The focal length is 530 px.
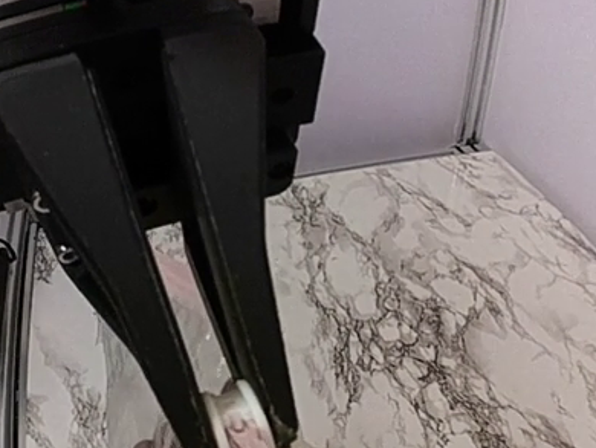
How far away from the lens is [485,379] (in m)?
0.472

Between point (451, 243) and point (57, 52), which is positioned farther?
point (451, 243)

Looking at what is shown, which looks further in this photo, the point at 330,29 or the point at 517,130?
the point at 517,130

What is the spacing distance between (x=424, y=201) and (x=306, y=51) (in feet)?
1.955

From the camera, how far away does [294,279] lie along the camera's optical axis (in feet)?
1.902

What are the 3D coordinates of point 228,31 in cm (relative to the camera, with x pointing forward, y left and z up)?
(9.8, 1.3, 3.8)

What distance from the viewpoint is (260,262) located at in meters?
0.089

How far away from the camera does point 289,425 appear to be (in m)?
0.085

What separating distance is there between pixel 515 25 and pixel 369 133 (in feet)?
0.965

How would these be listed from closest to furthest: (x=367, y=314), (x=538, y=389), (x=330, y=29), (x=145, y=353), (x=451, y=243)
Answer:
1. (x=145, y=353)
2. (x=538, y=389)
3. (x=367, y=314)
4. (x=451, y=243)
5. (x=330, y=29)

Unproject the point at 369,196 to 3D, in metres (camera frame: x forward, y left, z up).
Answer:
(0.709, -0.096, 0.037)

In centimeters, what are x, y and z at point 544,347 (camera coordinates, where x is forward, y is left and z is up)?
(50.2, -26.1, -12.4)

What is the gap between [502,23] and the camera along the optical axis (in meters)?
0.758

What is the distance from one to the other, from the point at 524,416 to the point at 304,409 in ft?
0.680

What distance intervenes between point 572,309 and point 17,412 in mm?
598

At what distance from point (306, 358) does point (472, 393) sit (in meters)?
0.164

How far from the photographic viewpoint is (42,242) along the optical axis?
62.4cm

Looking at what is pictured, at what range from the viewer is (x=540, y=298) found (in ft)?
1.836

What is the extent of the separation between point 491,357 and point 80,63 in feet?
1.623

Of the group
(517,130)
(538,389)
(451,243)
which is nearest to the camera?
(538,389)

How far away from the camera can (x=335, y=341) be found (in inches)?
20.02

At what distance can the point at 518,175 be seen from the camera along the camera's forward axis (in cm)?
76.9

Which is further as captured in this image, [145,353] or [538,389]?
[538,389]
